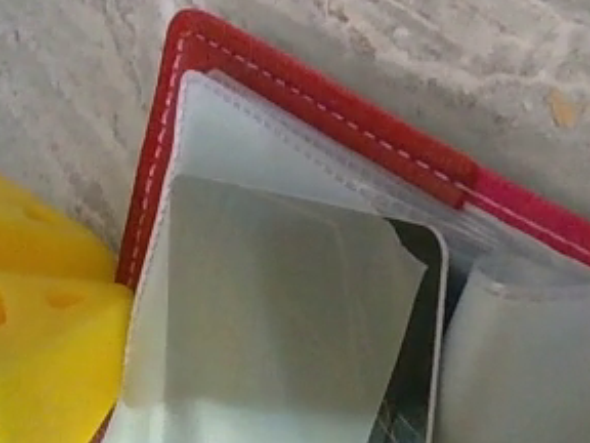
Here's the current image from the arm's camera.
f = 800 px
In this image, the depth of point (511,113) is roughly 9.8 cm.
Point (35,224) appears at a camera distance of 13.9 cm.
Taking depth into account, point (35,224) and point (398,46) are 6.9 cm apart.
